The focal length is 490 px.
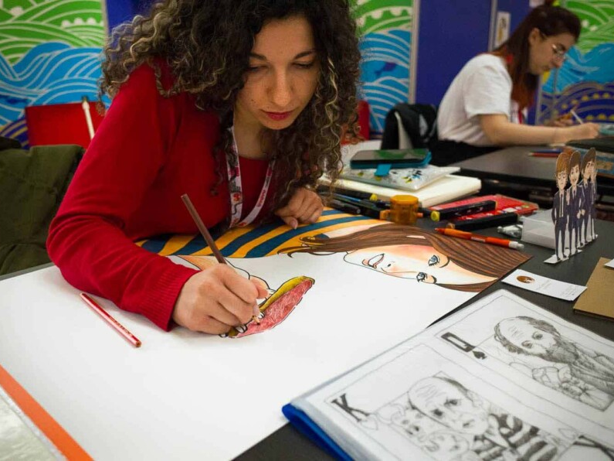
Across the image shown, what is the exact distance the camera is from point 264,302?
2.22 ft

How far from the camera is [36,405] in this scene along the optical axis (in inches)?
18.3

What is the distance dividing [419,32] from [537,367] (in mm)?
3319

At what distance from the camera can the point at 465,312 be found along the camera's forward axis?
636mm

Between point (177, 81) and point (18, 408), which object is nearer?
point (18, 408)

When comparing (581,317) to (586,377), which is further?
(581,317)

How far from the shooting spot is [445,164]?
2.19 metres

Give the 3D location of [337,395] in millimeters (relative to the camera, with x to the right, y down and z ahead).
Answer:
(29, 156, 466)

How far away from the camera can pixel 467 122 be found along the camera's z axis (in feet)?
7.17

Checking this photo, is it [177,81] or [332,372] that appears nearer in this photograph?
[332,372]

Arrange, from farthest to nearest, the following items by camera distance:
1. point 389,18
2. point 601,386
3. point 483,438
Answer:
point 389,18, point 601,386, point 483,438

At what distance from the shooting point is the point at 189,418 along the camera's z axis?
1.50ft

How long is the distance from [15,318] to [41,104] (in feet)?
7.15

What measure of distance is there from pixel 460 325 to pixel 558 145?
64.1 inches

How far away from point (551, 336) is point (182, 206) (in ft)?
2.16

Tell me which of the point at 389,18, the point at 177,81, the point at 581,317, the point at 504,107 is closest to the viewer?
the point at 581,317

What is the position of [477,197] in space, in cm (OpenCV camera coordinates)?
(40, -8, 114)

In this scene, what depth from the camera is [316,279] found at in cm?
76

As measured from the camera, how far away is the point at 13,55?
92.1 inches

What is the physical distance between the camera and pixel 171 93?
0.84m

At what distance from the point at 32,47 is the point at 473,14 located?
10.0 ft

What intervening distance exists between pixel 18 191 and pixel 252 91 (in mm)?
709

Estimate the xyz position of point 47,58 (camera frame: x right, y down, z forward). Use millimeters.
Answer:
(-1280, -848, 2441)
